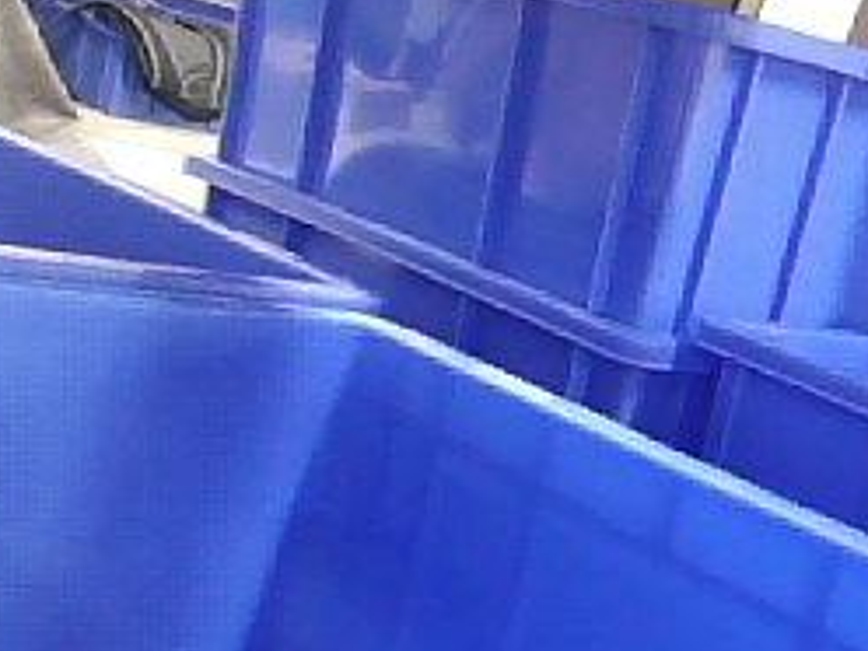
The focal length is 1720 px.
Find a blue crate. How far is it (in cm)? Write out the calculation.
Position in the image: (656, 159)
Edges: (592, 314), (675, 0)
Span in pixels = √((675 - 592)² + (314 - 0)²) = 325 px
True span ≈ 15.3 cm
Depth = focal length × true span / span in pixels = 1720 × 15.3 / 325 = 81.0 cm
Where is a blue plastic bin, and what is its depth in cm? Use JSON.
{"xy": [642, 383], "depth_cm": 83.5}
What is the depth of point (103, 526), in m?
0.623
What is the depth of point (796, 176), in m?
0.868
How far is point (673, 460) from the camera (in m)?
0.544
